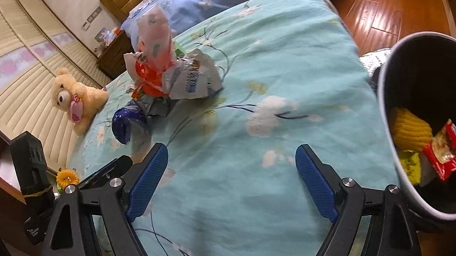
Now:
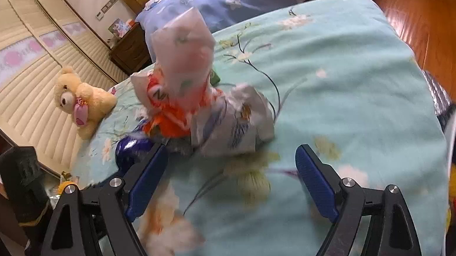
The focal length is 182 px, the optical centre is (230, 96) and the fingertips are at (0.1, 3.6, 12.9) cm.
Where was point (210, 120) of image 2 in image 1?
[174, 74]
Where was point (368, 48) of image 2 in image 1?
[297, 19]
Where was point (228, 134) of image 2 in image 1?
[185, 81]
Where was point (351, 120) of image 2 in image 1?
[276, 67]
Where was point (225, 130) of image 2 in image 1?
[183, 77]
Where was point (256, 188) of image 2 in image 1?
[209, 121]
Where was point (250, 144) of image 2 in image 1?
[203, 91]
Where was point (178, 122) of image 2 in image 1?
[157, 86]
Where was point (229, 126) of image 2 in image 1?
[185, 74]
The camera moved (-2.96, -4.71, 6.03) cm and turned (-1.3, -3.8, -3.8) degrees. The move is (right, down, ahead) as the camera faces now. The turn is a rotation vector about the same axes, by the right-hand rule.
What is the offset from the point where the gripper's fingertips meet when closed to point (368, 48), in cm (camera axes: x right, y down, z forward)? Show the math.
In image 1: (297, 19)
Lens distortion: too large to triangulate
Depth ~ 12.9 cm
Right of the camera ~ 13.0 cm
Down from the camera ~ -4.6 cm
From the fingertips = (right, down, depth) - fingertips = (13.0, -4.6, 12.9) - (0.1, 3.6, 12.9) = (12.9, -8.2, 0.0) cm
Would closing now pinch that exact spot? no
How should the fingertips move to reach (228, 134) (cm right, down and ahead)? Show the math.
In image 1: (185, 81)
Lens distortion: small
Corrected for the turn = (185, 81) rotated by (1.3, 3.8, 3.8) degrees = (199, 75)
Parallax in y = 75 - 134 = -59 px
Pixels from centre = 75 - 96 = -21 px
Depth = (focal length * move down - pixels from centre * move ahead) / parallax = (182 * (-4.71) - (-21) * 6.03) / (-59) = (-857.22 - (-126.63)) / (-59) = -730.59 / (-59) = 12.4 cm
Right of the camera = (x - centre x) * depth / focal length = (228 - 230) * 12.4 / 182 = -0.1 cm
Down from the camera = (y - centre y) * depth / focal length = (134 - 96) * 12.4 / 182 = 2.6 cm
From the fingertips = (right, down, depth) - fingertips = (-0.1, 2.6, 12.4) - (0.1, 3.6, 12.9) = (-0.2, -1.0, -0.5) cm
Would closing now pinch that exact spot? maybe
